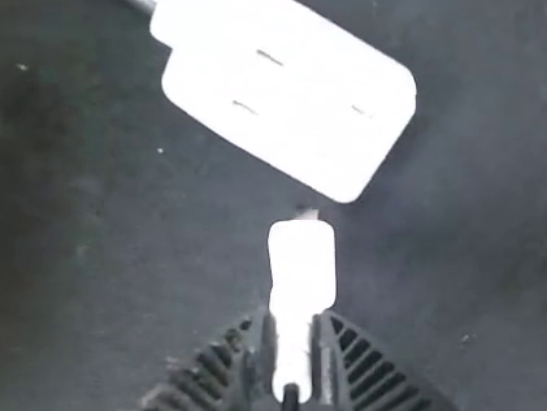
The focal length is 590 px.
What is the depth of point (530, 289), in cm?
16.4
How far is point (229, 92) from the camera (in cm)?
12.3
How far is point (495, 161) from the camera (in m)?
0.147
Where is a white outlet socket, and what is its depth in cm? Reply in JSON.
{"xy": [287, 86], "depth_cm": 12.0}
